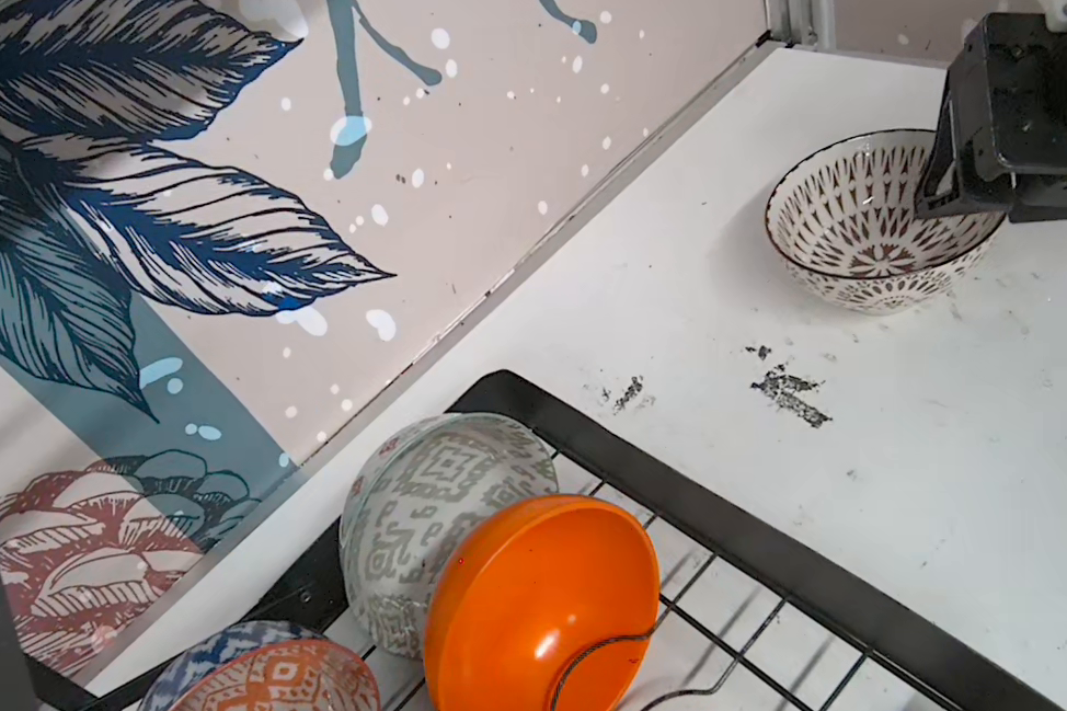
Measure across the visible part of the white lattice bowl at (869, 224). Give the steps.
Real size: about 10.5 cm
Edges: (818, 150), (939, 293)
Apparent size = sqrt((939 - 818)^2 + (293 - 150)^2) = 187 px
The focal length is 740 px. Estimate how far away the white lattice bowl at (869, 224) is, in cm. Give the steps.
Distance = focal length * real size / apparent size = 740 * 10.5 / 187 = 41.6 cm
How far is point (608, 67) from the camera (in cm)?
59.7
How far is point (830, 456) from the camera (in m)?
0.379
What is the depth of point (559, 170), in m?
0.607
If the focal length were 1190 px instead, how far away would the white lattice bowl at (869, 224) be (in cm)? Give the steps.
Distance = focal length * real size / apparent size = 1190 * 10.5 / 187 = 66.8 cm
